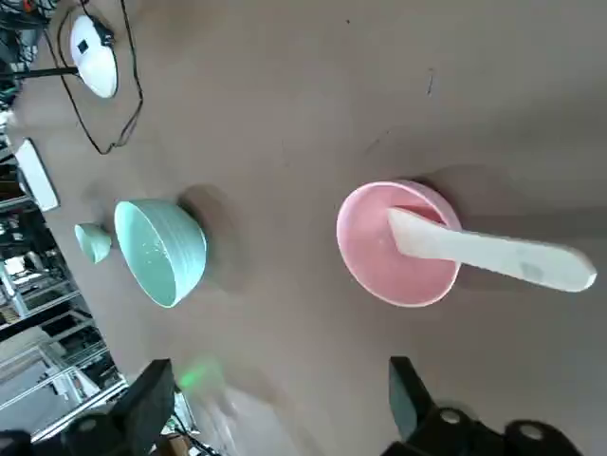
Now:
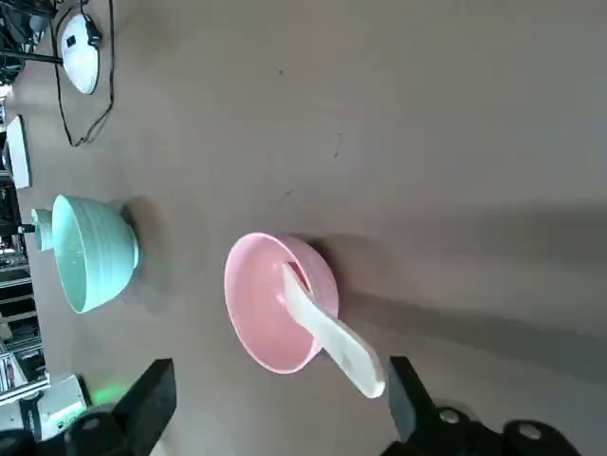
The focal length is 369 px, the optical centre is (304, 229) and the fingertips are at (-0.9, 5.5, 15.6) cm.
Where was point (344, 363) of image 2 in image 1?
[526, 272]
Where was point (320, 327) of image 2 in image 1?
[473, 250]
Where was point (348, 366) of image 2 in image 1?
[535, 273]
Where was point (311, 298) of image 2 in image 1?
[449, 229]
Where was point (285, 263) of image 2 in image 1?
[393, 207]
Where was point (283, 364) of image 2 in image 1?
[421, 298]
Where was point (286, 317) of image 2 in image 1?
[403, 257]
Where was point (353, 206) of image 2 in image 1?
[458, 136]
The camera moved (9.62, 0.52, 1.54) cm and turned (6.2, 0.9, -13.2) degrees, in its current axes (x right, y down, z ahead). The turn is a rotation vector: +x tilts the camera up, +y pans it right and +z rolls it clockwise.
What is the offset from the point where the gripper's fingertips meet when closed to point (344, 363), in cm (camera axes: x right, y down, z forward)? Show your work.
Match in image 1: (526, 272)
Lens distortion: small
Without the rotation = (526, 272) rotated by (-6.2, -0.9, 13.2) degrees = (503, 362)
Shift in x = 503 - 344 = 159 px
Pixels from centre = 503 - 304 = 199 px
Depth = (focal length · move right - pixels from centre · move ahead) / shift = (369 · 9.62 - 199 · 1.54) / 159 = (3549.78 - 306.46) / 159 = 3243.32 / 159 = 20.4 cm
Right of the camera = (x - centre x) · depth / focal length = (344 - 304) · 20.4 / 369 = 2.2 cm
Down from the camera = (y - centre y) · depth / focal length = (363 - 229) · 20.4 / 369 = 7.4 cm
From the fingertips = (right, down, depth) - fingertips = (2.2, 7.4, 20.4) - (-0.9, 5.5, 15.6) = (3.1, 1.9, 4.8) cm
Between the fingers? no
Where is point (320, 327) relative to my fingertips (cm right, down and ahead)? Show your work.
Match in image 1: (473, 250)
Lens distortion: small
Without the rotation = (473, 250) rotated by (-6.2, -0.9, 13.2) degrees = (455, 328)
Shift in x = 455 - 320 = 135 px
Pixels from centre = 455 - 304 = 151 px
Depth = (focal length · move right - pixels from centre · move ahead) / shift = (369 · 9.62 - 151 · 1.54) / 135 = (3549.78 - 232.54) / 135 = 3317.24 / 135 = 24.6 cm
Right of the camera = (x - centre x) · depth / focal length = (320 - 304) · 24.6 / 369 = 1.1 cm
Down from the camera = (y - centre y) · depth / focal length = (327 - 229) · 24.6 / 369 = 6.5 cm
From the fingertips = (right, down, depth) - fingertips = (1.1, 6.5, 24.6) - (-0.9, 5.5, 15.6) = (2.0, 1.0, 9.0) cm
Between the fingers? no
